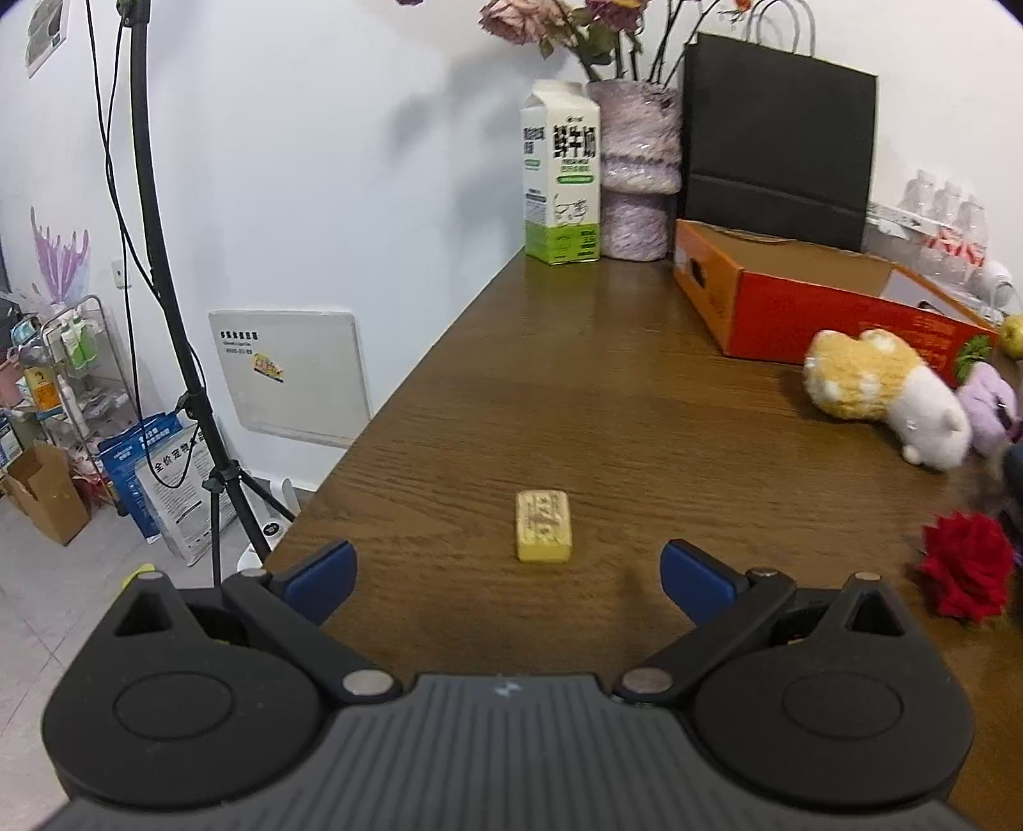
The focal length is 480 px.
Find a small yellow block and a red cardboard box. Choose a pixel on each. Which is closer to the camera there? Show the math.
Small yellow block: at (541, 512), depth ≈ 20.0 cm
Red cardboard box: at (765, 295), depth ≈ 30.8 cm
Depths: 20.0 < 30.8
Answer: small yellow block
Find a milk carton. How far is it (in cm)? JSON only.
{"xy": [559, 116], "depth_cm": 45.7}
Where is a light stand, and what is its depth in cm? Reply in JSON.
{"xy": [229, 477], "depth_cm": 64.1}
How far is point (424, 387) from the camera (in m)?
0.31
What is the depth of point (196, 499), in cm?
106.5
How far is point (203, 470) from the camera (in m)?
1.09
